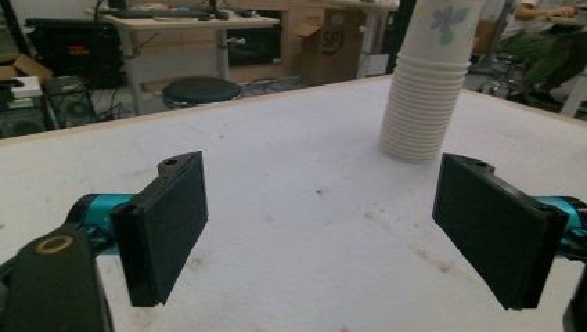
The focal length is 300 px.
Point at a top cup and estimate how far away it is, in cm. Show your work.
Pixel: (440, 31)
Edge pixels: (409, 21), (474, 35)
Apparent size = √((474 - 409)² + (35 - 21)²) = 66 px
True size ≈ 6.2 cm
Distance = focal length × true size / apparent size = 300 × 6.2 / 66 = 28.2 cm
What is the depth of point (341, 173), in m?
0.316
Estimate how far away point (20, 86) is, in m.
1.245
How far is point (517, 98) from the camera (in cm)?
264.8
